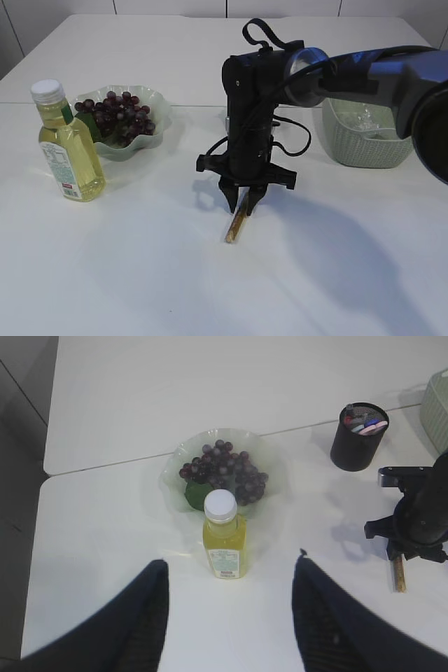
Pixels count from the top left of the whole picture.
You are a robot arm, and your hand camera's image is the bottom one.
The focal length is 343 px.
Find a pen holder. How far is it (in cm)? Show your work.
Pixel: (359, 437)
Endpoints: (338, 427), (377, 446)
Span in pixels = sqrt((377 - 338)**2 + (446 - 427)**2) = 43 px
Physical span ~ 7.7 cm
Distance from the camera = focal length * physical span / span in pixels = 343 * 7.7 / 43 = 61.4 cm
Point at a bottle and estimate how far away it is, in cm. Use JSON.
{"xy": [224, 540], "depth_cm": 45.9}
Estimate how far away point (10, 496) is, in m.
1.23
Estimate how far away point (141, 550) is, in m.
0.62
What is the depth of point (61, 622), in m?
0.56
